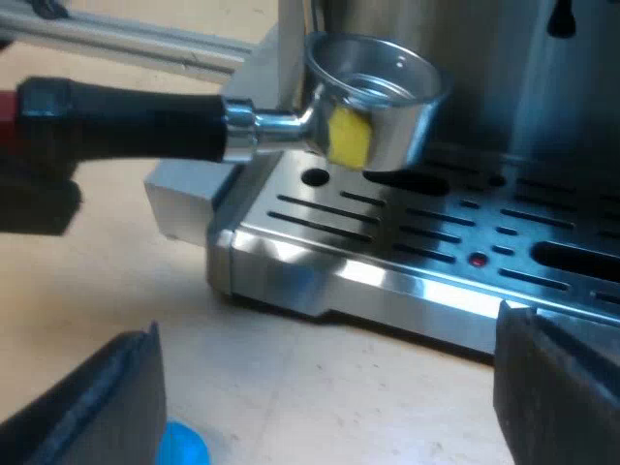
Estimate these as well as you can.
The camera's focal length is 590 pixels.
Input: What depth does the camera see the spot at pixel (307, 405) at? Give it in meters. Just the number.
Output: 0.339
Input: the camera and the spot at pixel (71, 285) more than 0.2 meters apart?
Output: yes
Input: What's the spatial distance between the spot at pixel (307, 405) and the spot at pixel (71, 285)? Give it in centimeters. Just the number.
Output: 18.2
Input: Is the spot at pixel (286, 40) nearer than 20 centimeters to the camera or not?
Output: no
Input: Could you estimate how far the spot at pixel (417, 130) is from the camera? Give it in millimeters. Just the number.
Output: 233
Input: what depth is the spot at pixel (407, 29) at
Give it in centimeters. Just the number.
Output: 34.9
